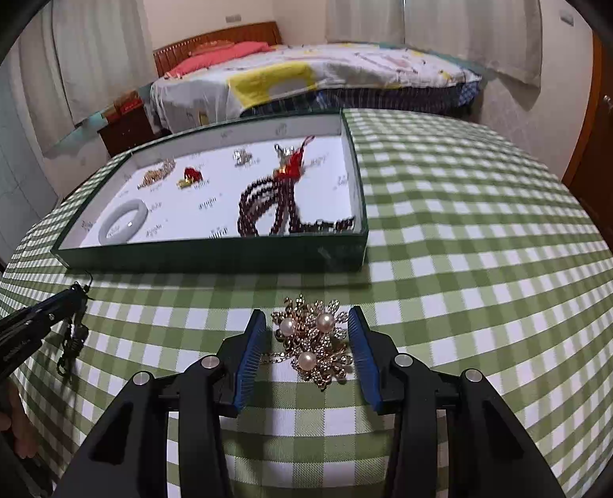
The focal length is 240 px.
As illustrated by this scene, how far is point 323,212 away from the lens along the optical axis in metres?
0.18

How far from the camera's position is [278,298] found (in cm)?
14.1

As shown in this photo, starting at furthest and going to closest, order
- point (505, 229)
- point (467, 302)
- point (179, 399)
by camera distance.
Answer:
point (505, 229) > point (467, 302) > point (179, 399)

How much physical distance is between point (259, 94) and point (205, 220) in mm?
404

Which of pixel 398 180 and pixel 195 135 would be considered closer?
pixel 398 180

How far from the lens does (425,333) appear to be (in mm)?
115

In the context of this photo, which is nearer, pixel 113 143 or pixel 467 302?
pixel 467 302

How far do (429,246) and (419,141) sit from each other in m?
0.18

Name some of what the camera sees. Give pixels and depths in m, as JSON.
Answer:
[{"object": "pearl brooch", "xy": [314, 342], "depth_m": 0.109}]

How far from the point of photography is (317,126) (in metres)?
0.27

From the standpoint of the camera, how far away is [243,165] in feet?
0.82

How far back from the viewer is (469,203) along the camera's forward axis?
0.18 metres

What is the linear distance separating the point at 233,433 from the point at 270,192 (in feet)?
0.57

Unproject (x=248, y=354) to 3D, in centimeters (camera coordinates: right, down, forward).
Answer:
(-2.2, 4.0, 8.4)

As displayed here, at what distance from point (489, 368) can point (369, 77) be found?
29.99 inches

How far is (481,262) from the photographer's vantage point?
14.0 cm

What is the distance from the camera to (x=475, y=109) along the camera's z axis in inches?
41.47

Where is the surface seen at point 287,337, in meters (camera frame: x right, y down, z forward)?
(-0.009, 0.045, 0.116)
